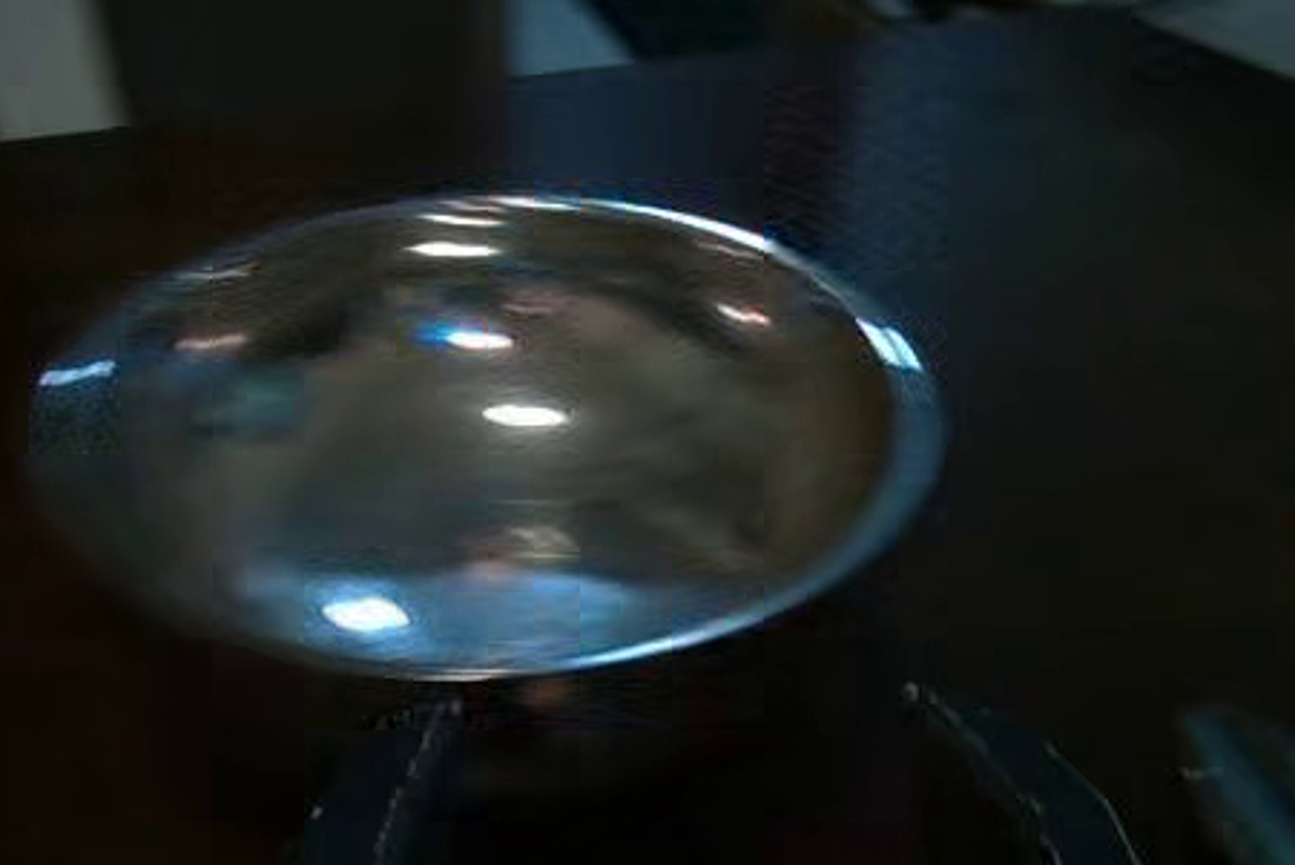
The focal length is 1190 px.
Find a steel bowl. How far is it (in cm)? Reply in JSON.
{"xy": [480, 435], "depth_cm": 26.4}
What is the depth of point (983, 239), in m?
0.424
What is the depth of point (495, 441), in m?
0.264
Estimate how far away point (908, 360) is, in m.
0.233
